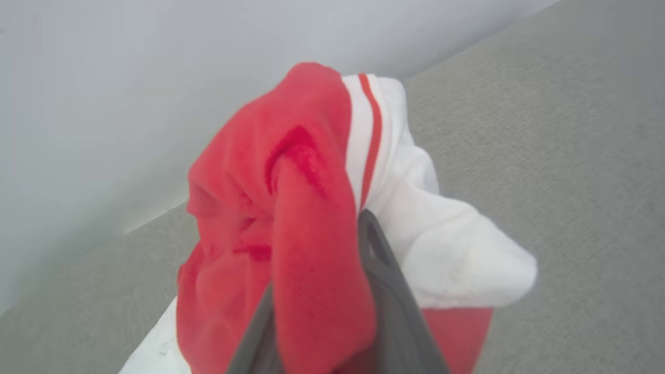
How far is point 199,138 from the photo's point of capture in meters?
0.490

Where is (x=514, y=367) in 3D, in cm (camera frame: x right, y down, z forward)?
(13.7, 13.6, 22.4)

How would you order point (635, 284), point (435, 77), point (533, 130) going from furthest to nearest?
point (435, 77) > point (533, 130) > point (635, 284)

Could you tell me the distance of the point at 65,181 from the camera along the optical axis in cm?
43.3

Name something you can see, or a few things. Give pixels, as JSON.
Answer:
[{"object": "garment", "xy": [300, 167]}]

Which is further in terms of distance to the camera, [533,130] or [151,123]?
[151,123]

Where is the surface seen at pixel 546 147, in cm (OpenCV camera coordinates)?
(21.7, -4.1, 31.0)

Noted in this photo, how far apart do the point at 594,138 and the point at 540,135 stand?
0.181 feet

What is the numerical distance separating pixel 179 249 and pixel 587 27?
1.872 ft

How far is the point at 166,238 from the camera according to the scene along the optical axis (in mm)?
324

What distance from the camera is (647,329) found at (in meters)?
0.224

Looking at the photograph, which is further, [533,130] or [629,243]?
[533,130]

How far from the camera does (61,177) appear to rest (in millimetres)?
426

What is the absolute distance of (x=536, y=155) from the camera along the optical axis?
0.307m

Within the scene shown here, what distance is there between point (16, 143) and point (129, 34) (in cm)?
18.6

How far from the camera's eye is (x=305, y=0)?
0.411m

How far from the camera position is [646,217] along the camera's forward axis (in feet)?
0.867

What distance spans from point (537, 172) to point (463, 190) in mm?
76
